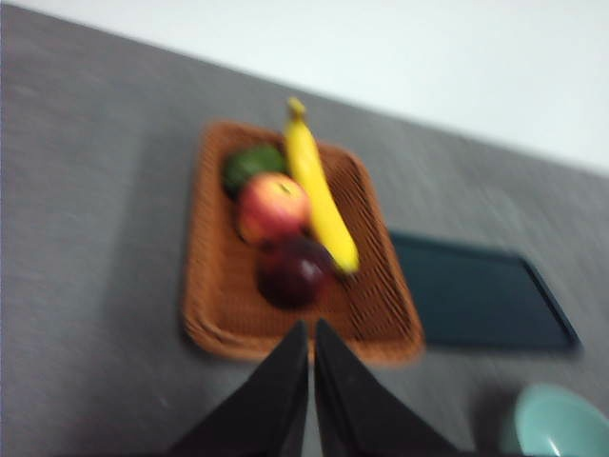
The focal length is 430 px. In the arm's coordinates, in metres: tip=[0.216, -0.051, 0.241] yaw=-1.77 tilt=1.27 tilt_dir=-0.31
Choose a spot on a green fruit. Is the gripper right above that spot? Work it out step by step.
Green fruit: at (259, 159)
Spot straight below the gripper: below the picture
Offset right in the picture ≈ -0.013 m
Offset up in the picture ≈ 0.321 m
Picture right, in the arm's axes = (cos(yaw), sin(yaw)) = (cos(-1.77), sin(-1.77)) = (-0.198, -0.980)
Picture up, in the arm's axes = (-sin(yaw), cos(yaw)) = (0.980, -0.198)
Move = offset right × picture right + offset up × picture up = -0.013 × (-0.198, -0.980) + 0.321 × (0.980, -0.198) = (0.317, -0.051) m
Target = tip + move = (0.216, -0.051) + (0.317, -0.051) = (0.533, -0.102) m
Length of the move = √(0.317² + (-0.051)²) = 0.321 m
Lined up (within 0.02 m)? 0.321 ≥ 0.02, so no
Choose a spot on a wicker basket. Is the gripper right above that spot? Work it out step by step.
Wicker basket: at (231, 321)
Spot straight below the gripper: below the picture
Offset right in the picture ≈ -0.003 m
Offset up in the picture ≈ 0.158 m
Picture right, in the arm's axes = (cos(yaw), sin(yaw)) = (cos(-1.77), sin(-1.77)) = (-0.198, -0.980)
Picture up, in the arm's axes = (-sin(yaw), cos(yaw)) = (0.980, -0.198)
Move = offset right × picture right + offset up × picture up = -0.003 × (-0.198, -0.980) + 0.158 × (0.980, -0.198) = (0.155, -0.028) m
Target = tip + move = (0.216, -0.051) + (0.155, -0.028) = (0.371, -0.079) m
Length of the move = √(0.155² + (-0.028)²) = 0.158 m
Lined up (within 0.02 m)? 0.158 ≥ 0.02, so no
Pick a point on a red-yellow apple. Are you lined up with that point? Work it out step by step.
Red-yellow apple: at (273, 211)
Spot straight below the gripper: below the picture
Offset right in the picture ≈ 0.009 m
Offset up in the picture ≈ 0.239 m
Picture right, in the arm's axes = (cos(yaw), sin(yaw)) = (cos(-1.77), sin(-1.77)) = (-0.198, -0.980)
Picture up, in the arm's axes = (-sin(yaw), cos(yaw)) = (0.980, -0.198)
Move = offset right × picture right + offset up × picture up = 0.009 × (-0.198, -0.980) + 0.239 × (0.980, -0.198) = (0.232, -0.056) m
Target = tip + move = (0.216, -0.051) + (0.232, -0.056) = (0.448, -0.107) m
Length of the move = √(0.232² + (-0.056)²) = 0.239 m
Lined up (within 0.02 m)? 0.239 ≥ 0.02, so no
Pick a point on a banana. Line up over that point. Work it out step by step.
Banana: at (330, 232)
Spot straight below the gripper: below the picture
Offset right in the picture ≈ 0.073 m
Offset up in the picture ≈ 0.255 m
Picture right, in the arm's axes = (cos(yaw), sin(yaw)) = (cos(-1.77), sin(-1.77)) = (-0.198, -0.980)
Picture up, in the arm's axes = (-sin(yaw), cos(yaw)) = (0.980, -0.198)
Move = offset right × picture right + offset up × picture up = 0.073 × (-0.198, -0.980) + 0.255 × (0.980, -0.198) = (0.235, -0.122) m
Target = tip + move = (0.216, -0.051) + (0.235, -0.122) = (0.451, -0.173) m
Length of the move = √(0.235² + (-0.122)²) = 0.265 m
Already lined up (within 0.02 m)? 0.265 ≥ 0.02, so no
